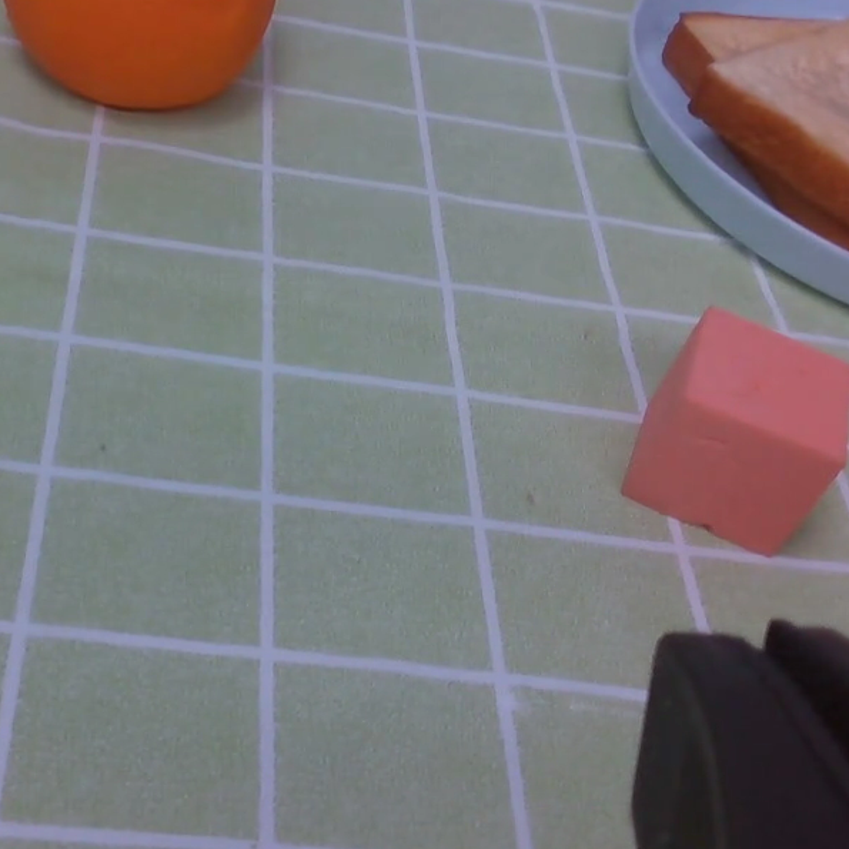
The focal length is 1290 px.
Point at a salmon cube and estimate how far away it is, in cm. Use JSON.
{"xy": [739, 427], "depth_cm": 27.9}
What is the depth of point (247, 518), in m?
0.278
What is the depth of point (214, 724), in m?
0.244
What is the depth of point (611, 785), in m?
0.252
